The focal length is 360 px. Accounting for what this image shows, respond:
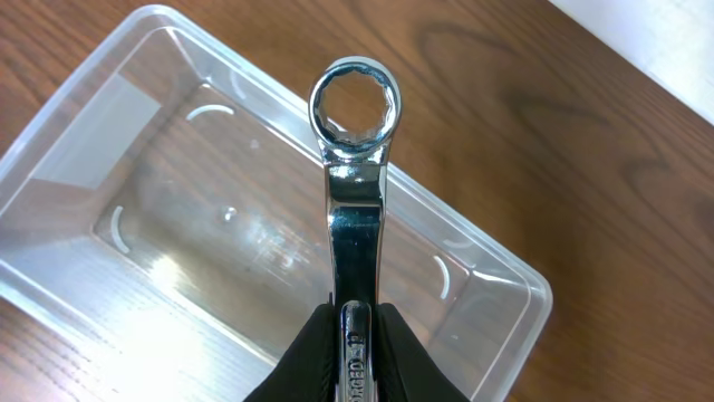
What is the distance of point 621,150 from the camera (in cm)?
34.9

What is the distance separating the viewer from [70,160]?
22.5 centimetres

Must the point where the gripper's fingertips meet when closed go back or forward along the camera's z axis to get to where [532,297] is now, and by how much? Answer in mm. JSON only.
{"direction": "forward", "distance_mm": 136}

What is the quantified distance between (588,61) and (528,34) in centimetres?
6.6

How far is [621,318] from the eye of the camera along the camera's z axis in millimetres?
340

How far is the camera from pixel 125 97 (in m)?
0.235

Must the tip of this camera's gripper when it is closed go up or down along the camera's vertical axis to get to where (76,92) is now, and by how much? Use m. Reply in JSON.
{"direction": "up", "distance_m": 0.095}

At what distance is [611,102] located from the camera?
350 millimetres

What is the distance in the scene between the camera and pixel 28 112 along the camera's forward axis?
295 millimetres

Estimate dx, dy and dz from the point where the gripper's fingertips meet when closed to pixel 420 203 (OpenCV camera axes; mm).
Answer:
(42, -32, 132)

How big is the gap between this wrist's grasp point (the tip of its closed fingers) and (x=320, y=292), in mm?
221

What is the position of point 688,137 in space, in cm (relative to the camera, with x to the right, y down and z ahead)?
(33.3, -6.1, 35.7)

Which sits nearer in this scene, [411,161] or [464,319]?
[464,319]

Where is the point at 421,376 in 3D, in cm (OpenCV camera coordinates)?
(1.1, 3.0, 6.1)

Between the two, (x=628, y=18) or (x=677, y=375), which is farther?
(x=677, y=375)

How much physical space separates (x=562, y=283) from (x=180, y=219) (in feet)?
1.138

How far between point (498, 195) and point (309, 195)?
0.565 ft

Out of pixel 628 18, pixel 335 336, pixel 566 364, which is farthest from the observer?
pixel 566 364

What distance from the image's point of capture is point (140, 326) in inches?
11.55

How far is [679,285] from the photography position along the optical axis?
0.348 m

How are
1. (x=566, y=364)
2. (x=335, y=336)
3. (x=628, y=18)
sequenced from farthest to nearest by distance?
(x=566, y=364), (x=628, y=18), (x=335, y=336)

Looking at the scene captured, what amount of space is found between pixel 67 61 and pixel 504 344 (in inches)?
15.78

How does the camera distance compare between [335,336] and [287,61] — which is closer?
[335,336]

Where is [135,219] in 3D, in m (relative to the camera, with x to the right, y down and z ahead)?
(-0.180, 0.016, 0.297)

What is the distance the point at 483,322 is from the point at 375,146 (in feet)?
0.763

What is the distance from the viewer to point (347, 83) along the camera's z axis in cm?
32.6

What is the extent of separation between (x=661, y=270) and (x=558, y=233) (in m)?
0.112
